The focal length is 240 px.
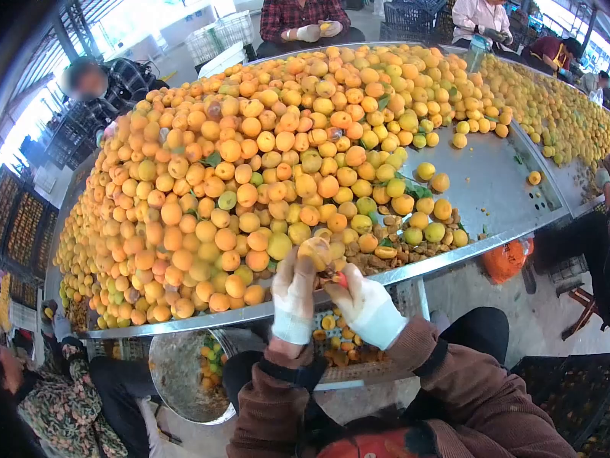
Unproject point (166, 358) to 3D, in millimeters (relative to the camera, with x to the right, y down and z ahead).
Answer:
(-457, 392, 568)

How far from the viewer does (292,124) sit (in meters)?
0.46

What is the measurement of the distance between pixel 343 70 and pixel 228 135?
0.33m

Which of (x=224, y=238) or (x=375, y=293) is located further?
(x=224, y=238)

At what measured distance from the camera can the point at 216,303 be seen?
41.9 centimetres

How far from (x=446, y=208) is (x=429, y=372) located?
342 millimetres

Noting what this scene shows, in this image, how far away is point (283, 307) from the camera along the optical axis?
0.964ft

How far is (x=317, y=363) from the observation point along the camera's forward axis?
33.3 cm

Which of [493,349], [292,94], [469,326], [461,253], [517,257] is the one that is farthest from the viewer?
[517,257]

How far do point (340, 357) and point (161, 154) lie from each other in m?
0.78

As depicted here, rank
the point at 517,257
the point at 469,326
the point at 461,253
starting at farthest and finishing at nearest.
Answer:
the point at 517,257 > the point at 461,253 > the point at 469,326

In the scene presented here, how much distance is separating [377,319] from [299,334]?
10.6cm

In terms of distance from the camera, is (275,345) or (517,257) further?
(517,257)

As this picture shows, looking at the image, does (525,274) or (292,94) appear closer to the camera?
(292,94)

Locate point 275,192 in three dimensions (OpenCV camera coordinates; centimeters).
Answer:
(-5.9, -7.3, 46.1)

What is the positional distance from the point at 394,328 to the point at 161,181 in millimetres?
518

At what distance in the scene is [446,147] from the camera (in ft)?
1.86

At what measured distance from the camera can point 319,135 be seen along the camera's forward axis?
0.49 meters

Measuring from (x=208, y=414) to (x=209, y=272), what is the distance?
0.44 m

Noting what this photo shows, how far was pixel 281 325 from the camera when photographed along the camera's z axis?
0.962 feet

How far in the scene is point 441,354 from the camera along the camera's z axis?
254 mm

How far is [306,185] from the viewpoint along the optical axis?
1.555 feet

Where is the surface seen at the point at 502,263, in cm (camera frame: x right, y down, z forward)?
(73.3, 11.8, 64.4)
